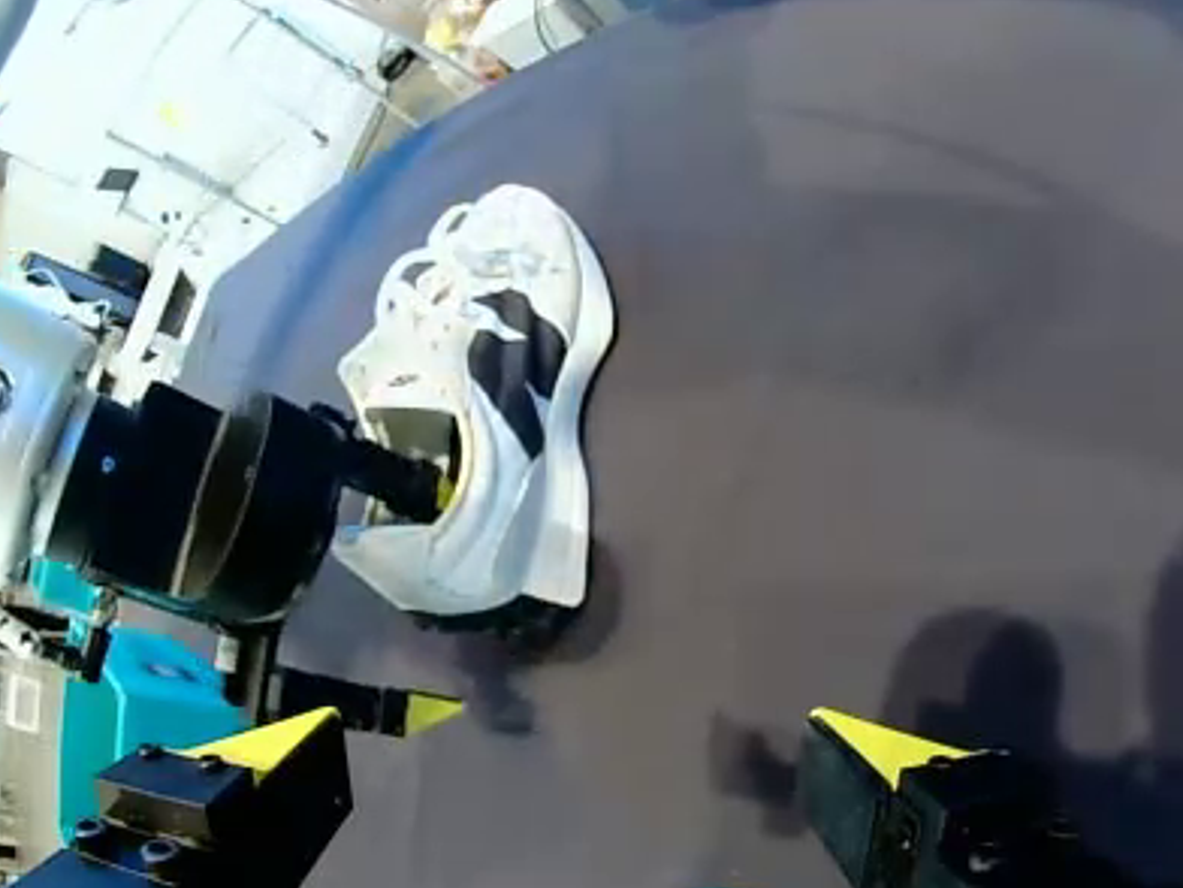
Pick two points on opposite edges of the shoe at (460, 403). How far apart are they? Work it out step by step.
Real size ~ 12.5 cm
Edge pixels: (348, 392), (579, 416)
Apparent size = sqrt((579 - 348)**2 + (416 - 392)**2) = 232 px
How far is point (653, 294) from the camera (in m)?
0.361
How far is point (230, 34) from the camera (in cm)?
238.9
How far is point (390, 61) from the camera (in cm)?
299.7
